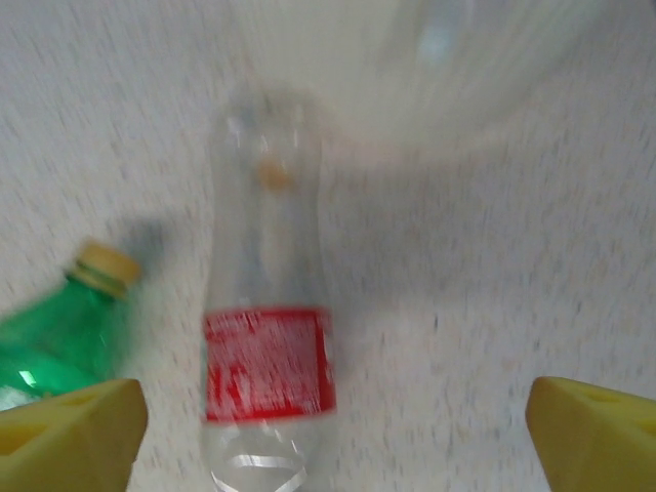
To carry something from the green bottle at <51, 343> over to the red-labelled bottle at <269, 359>, which direction in the camera image does the arm travel, right or left? Answer: Right
If this photo were mirrored horizontally, on which side of the gripper would the green bottle at <51, 343> appear, left or right? Answer: Right
